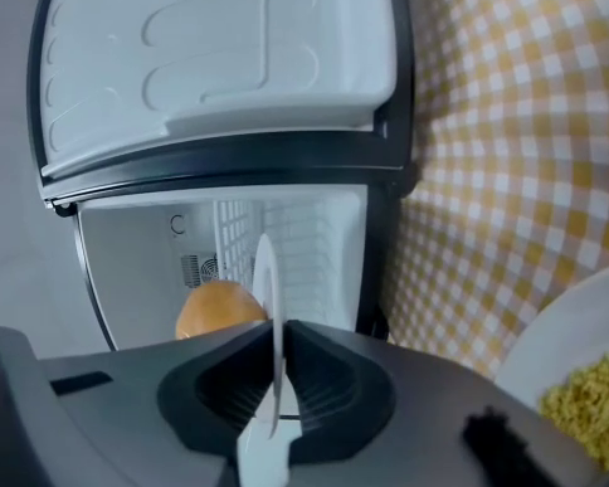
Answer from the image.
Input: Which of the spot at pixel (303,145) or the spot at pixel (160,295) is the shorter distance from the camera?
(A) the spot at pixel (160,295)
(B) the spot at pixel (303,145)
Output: B
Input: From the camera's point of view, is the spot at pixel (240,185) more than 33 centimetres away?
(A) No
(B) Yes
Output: A
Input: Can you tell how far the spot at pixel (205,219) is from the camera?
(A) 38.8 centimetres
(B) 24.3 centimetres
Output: A
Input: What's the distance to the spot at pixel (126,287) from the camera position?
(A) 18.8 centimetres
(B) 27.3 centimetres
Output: B
